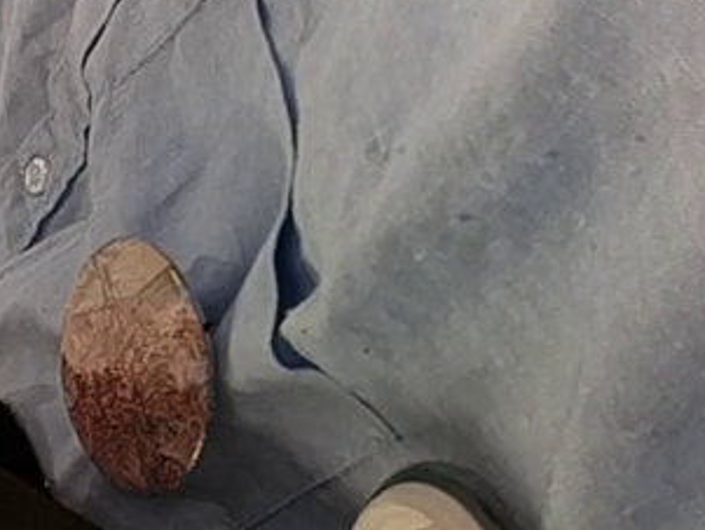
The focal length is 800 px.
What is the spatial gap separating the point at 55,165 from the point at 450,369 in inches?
7.19

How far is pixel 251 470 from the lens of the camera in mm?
125

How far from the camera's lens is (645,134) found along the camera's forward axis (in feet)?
0.22

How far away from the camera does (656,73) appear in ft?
0.21

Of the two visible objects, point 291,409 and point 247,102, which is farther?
point 247,102

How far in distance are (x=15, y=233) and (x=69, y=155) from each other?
38mm

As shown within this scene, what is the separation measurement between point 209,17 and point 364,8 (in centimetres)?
6.2

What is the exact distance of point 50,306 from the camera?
16.5 cm

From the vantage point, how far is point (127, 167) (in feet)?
0.53

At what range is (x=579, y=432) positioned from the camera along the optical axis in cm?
7.9

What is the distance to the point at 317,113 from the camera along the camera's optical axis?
0.12m

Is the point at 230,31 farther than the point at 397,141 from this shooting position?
Yes

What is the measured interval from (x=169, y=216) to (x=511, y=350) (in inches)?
3.12

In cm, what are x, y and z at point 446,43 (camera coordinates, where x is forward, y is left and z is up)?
(8.7, -1.0, 2.5)

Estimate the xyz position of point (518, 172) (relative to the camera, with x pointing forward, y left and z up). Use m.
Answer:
(0.078, -0.016, 0.009)

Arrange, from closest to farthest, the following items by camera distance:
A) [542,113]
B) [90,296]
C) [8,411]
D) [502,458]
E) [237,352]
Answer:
[542,113] → [502,458] → [237,352] → [90,296] → [8,411]

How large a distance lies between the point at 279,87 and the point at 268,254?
0.03m

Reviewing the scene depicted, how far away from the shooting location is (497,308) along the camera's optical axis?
8.8cm

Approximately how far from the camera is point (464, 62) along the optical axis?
3.22 inches

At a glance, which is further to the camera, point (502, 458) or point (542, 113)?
point (502, 458)

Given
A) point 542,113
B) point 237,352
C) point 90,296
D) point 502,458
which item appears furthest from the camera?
point 90,296

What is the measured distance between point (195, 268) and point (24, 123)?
0.520 ft

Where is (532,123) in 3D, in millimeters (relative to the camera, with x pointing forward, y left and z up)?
(74, -17, 13)
